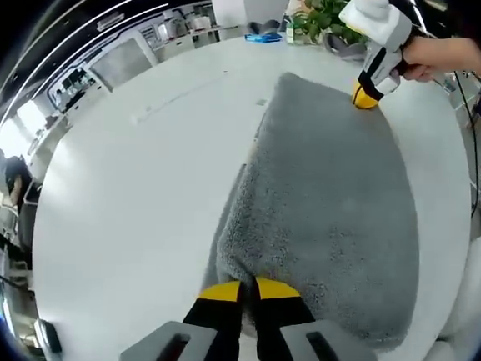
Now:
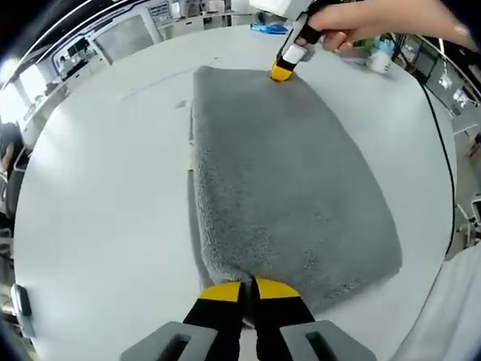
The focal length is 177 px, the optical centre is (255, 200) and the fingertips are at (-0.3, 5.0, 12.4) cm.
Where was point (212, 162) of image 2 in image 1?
[265, 162]
